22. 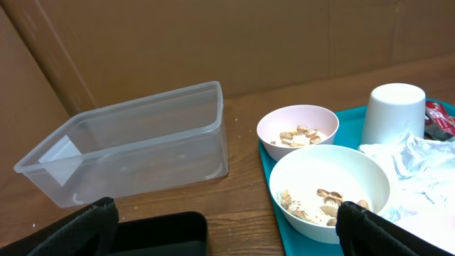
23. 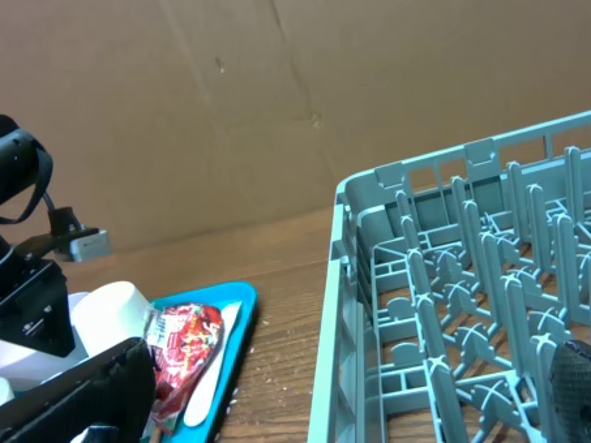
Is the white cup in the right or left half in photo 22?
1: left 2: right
2: right
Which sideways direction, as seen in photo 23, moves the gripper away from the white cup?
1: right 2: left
1: right
